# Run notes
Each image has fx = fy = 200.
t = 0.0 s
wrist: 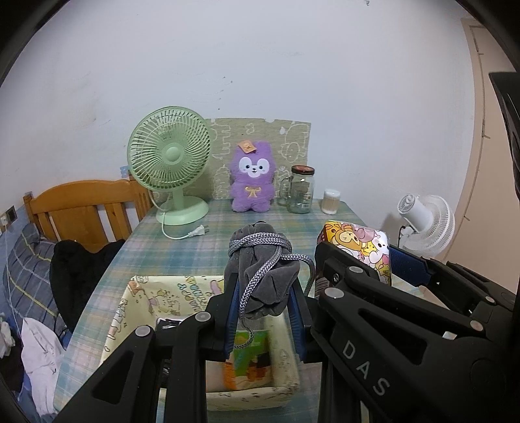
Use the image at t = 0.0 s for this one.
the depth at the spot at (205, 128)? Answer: 43.4cm
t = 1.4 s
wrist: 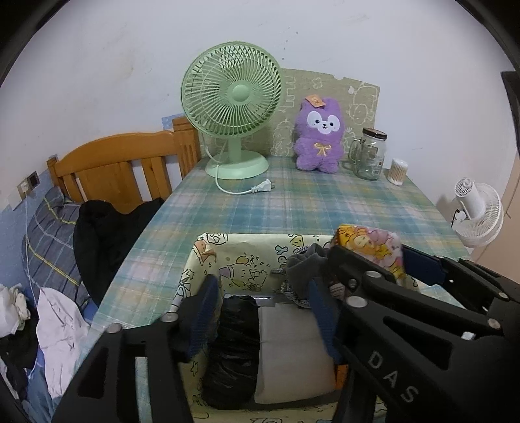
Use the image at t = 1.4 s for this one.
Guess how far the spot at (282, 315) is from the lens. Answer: 14.9cm
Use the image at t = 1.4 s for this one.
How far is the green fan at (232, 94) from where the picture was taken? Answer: 31.3cm
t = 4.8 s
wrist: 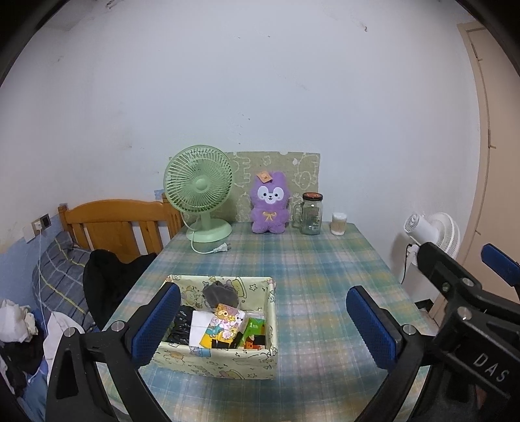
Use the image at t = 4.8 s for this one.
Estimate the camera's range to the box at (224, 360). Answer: 21.5cm
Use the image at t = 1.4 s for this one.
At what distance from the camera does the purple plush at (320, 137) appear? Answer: 46.6cm
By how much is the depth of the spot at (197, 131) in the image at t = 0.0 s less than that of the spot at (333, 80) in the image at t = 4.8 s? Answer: 15.2cm
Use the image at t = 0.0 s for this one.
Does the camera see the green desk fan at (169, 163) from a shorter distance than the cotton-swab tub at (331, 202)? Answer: yep
